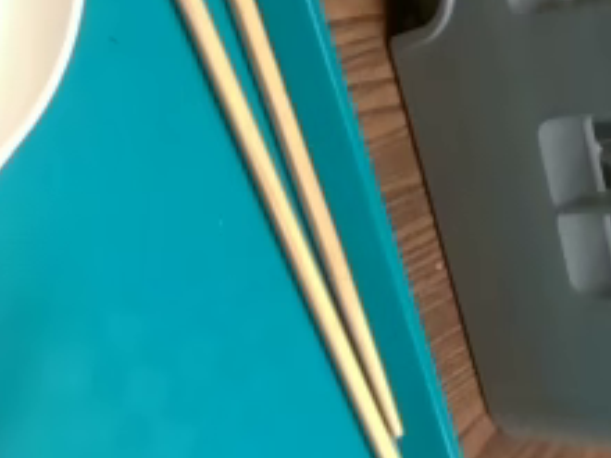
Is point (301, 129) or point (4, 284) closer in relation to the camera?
point (4, 284)

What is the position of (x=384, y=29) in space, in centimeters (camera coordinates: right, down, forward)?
(2.8, -6.9, 31.2)

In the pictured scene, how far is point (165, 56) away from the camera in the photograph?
10.25 inches

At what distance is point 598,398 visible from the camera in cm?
30.2

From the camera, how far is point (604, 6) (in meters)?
0.248

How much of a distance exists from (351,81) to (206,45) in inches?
2.36

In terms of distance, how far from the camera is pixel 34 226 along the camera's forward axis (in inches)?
9.46

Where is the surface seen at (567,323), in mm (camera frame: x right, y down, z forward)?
(90, 32, 300)

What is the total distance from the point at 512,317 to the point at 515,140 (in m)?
0.068

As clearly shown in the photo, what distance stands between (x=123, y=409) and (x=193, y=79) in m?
0.094

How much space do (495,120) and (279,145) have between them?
7.1cm

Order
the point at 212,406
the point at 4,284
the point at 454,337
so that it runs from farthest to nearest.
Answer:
the point at 454,337, the point at 212,406, the point at 4,284

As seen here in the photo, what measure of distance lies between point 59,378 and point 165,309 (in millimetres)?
34

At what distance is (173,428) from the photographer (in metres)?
0.264

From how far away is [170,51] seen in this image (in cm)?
26.1

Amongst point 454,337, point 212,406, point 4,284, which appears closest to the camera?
point 4,284

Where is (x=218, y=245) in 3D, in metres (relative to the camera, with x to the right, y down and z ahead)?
(-0.024, 0.005, 0.272)

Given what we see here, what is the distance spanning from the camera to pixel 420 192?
12.80 inches

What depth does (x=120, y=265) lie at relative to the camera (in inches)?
9.99

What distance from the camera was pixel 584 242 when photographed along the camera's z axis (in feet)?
0.942

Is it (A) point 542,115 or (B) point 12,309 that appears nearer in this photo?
(B) point 12,309

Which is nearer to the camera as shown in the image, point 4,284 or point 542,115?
point 4,284

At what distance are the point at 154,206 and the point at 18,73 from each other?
0.234 ft
